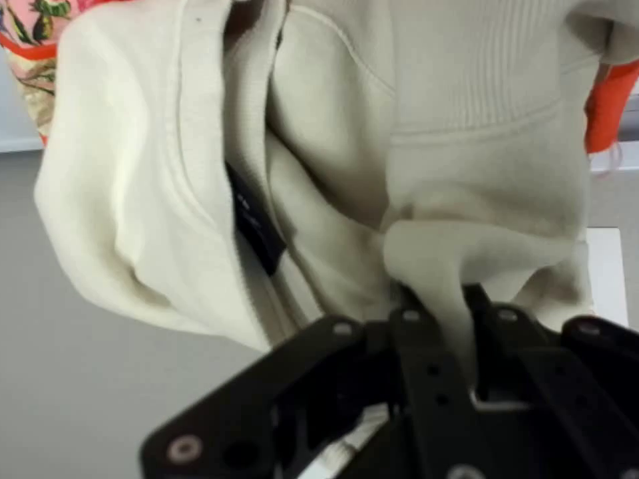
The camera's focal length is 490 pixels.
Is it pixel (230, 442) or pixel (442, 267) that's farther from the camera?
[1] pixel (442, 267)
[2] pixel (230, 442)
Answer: [1]
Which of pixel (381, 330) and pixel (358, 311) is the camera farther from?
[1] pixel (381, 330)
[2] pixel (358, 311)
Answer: [2]
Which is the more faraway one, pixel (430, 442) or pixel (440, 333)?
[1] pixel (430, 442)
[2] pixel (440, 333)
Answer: [2]
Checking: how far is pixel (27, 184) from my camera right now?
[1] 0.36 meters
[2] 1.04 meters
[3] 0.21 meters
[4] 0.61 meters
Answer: [2]
